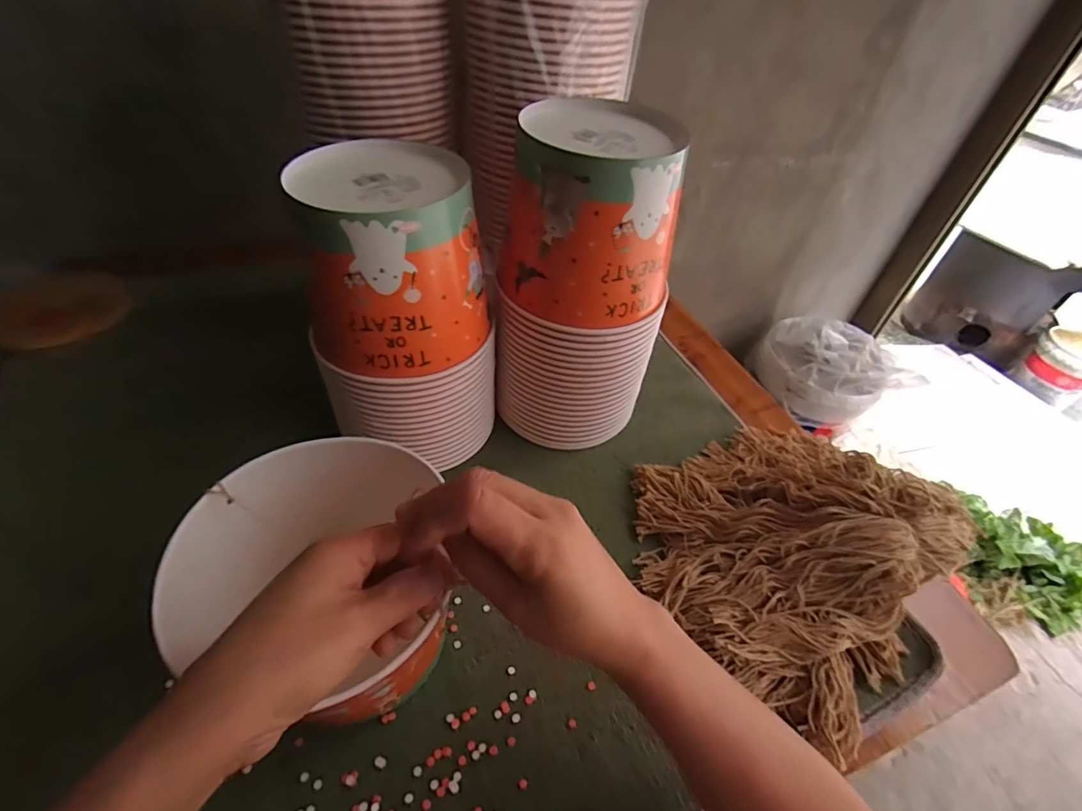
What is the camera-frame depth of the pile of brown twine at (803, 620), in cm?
42.5
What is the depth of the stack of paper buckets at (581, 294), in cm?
45.9
